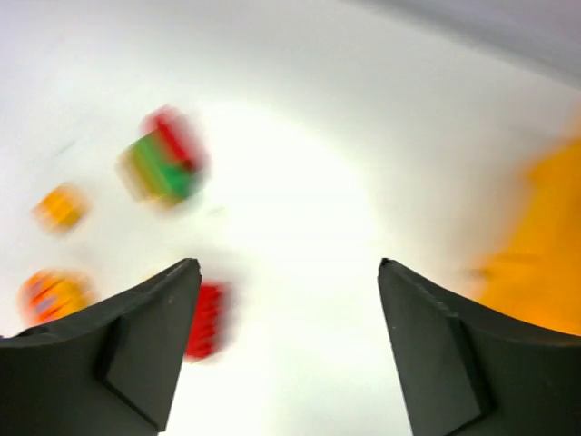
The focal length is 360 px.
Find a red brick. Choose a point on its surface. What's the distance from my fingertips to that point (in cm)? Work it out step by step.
Where the fingertips would meet: pixel (287, 266), depth: about 14.9 cm
Red brick: pixel (207, 320), depth: about 29.1 cm
Ahead = object depth - fingertip depth = 29.1 - 14.9 = 14.2 cm
Right of the fingertips: about -6.5 cm
Down from the fingertips: about 6.4 cm
Distance = sqrt(ahead^2 + right^2 + down^2) = sqrt(14.2^2 + (-6.5)^2 + 6.4^2) = 16.9 cm
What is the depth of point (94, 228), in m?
0.357
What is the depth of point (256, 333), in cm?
31.4
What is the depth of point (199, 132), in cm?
36.1
